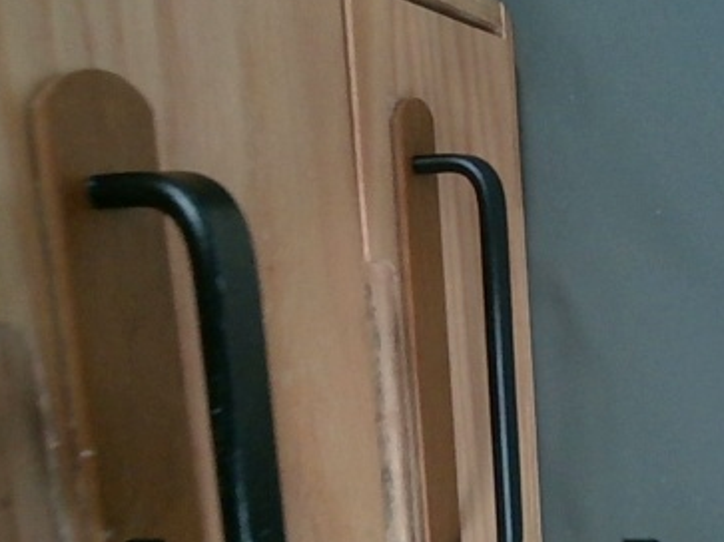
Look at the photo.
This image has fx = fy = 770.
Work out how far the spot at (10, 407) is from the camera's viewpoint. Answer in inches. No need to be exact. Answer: The spot at (10, 407) sits about 6in away.
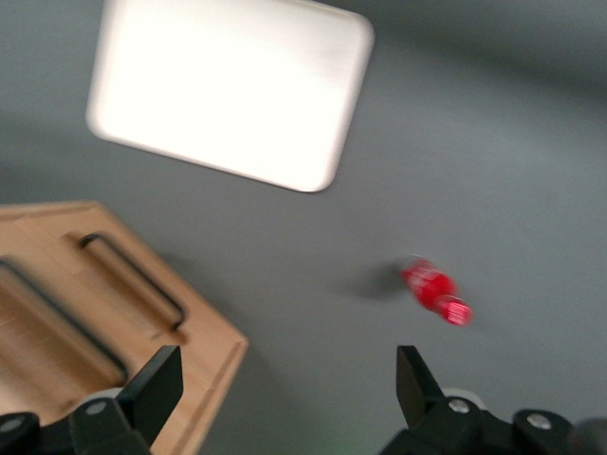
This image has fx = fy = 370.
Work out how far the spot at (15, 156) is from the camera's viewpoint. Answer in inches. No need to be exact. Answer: The spot at (15, 156) sits about 23in away.
